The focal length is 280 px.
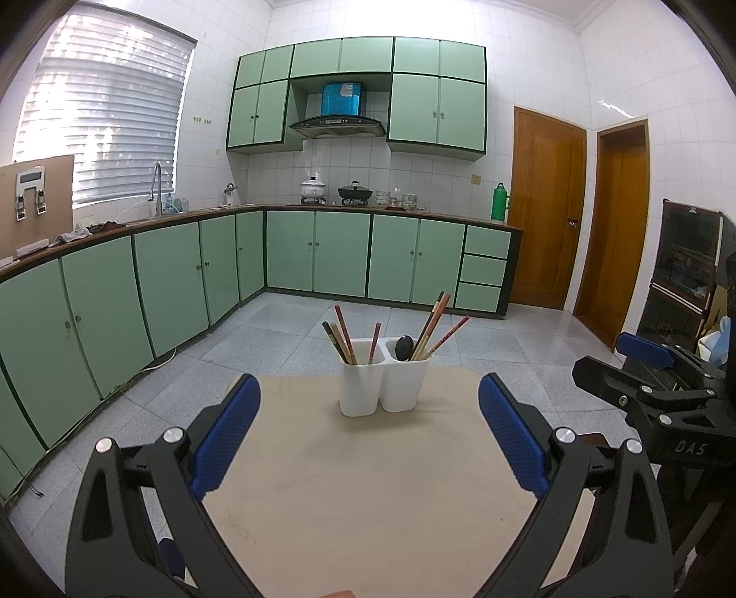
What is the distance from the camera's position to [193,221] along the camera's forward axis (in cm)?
137.3

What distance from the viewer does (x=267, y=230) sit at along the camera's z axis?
229.8 cm

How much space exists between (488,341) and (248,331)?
64.89 inches

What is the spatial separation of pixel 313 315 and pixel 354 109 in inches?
71.05

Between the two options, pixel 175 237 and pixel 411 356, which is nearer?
pixel 411 356

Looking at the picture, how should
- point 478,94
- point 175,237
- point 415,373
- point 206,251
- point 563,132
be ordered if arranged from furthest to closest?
1. point 563,132
2. point 478,94
3. point 206,251
4. point 175,237
5. point 415,373

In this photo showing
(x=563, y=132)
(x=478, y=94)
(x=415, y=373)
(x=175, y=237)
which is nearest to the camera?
(x=415, y=373)

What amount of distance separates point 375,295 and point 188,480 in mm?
2294

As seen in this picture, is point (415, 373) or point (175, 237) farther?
point (175, 237)

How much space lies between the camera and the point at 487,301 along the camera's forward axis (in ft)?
7.21

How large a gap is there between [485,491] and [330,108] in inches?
106.56

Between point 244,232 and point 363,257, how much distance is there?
97.1 centimetres

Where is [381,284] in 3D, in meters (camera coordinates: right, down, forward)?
(0.091, -0.146, 2.308)

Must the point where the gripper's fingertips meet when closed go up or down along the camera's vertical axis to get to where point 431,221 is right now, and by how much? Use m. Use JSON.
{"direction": "up", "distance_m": 0.647}

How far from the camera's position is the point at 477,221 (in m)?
2.00

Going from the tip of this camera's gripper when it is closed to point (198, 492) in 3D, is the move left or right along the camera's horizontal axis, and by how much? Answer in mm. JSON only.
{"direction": "left", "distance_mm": 53}

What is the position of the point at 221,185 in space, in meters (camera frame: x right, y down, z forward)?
(-1.417, -1.115, 2.267)

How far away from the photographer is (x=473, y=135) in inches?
72.82

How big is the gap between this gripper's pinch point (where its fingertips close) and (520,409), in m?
0.07

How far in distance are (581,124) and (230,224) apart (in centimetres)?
350.0

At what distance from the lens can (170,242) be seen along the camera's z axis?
1228mm

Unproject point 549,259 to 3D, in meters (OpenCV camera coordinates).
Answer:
(1.859, -0.439, 2.495)

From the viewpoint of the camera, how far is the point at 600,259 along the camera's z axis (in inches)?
86.76

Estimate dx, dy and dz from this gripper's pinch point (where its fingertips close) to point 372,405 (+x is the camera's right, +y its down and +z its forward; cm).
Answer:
(0.4, 14.8, 34.5)

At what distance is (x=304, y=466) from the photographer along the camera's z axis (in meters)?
0.36

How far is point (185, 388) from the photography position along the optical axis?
1.13 metres
